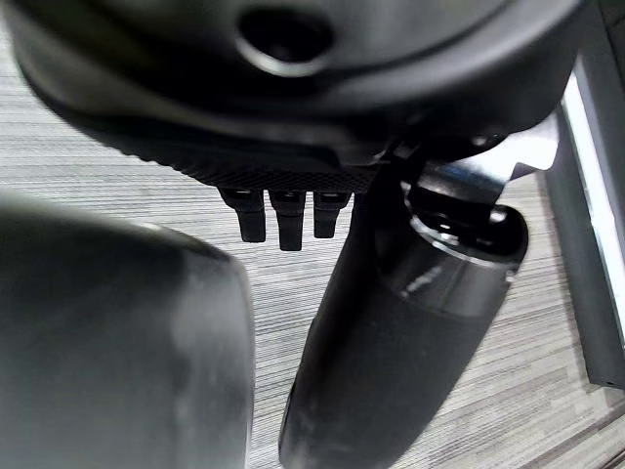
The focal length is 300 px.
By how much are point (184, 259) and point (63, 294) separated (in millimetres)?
28

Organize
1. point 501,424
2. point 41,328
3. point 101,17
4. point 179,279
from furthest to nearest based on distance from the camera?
point 501,424
point 179,279
point 41,328
point 101,17

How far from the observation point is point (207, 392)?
0.095 m

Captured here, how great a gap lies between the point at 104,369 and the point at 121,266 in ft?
0.084

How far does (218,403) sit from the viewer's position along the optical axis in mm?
98

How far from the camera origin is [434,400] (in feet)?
0.247

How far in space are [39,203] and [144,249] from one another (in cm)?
2.3

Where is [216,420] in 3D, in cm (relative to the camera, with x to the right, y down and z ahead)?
(-3.6, 5.6, 9.5)

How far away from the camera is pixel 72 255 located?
6.5 centimetres

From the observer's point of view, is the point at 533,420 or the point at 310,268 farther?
the point at 533,420

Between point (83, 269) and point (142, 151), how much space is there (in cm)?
2.9

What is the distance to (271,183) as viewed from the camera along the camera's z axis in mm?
90

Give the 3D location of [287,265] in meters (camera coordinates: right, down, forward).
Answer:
(-0.085, 0.042, 0.639)

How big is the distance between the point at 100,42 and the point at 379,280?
0.207 ft

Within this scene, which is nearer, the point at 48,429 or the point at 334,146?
the point at 334,146

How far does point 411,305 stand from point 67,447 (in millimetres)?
117

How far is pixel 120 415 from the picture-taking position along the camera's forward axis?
2.94 inches

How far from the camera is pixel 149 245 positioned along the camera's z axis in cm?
7.9

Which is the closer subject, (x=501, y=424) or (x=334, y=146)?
(x=334, y=146)

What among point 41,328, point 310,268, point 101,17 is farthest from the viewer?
point 310,268

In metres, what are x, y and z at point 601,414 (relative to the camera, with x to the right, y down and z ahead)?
(0.879, 0.541, 0.937)

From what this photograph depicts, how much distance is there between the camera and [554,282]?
93.2 centimetres

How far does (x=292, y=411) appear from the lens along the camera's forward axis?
0.346 feet
